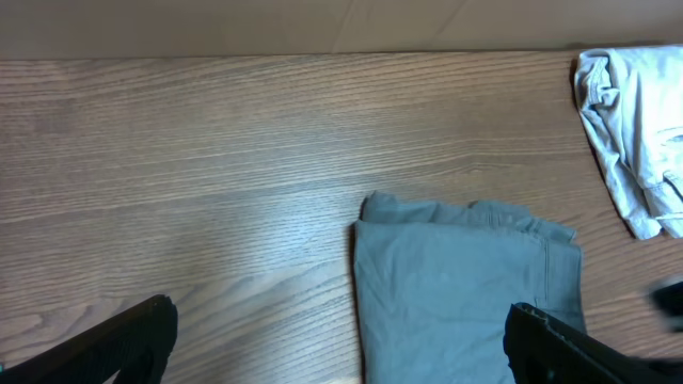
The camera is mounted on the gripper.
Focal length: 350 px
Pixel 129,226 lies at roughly 345 mm from the camera.
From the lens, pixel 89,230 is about 335 mm away.
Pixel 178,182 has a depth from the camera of 365 mm.
